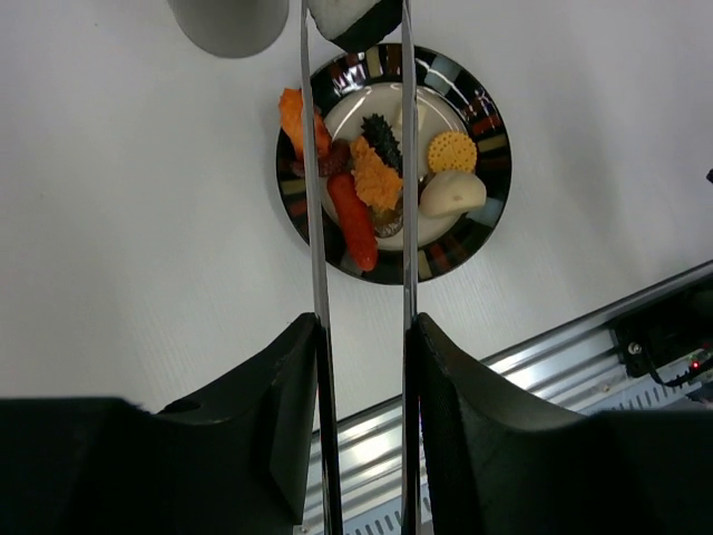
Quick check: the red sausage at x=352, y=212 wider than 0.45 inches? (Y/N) Y
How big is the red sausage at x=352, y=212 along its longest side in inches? roughly 3.5 inches
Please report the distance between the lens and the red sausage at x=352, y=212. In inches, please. roughly 15.3 inches
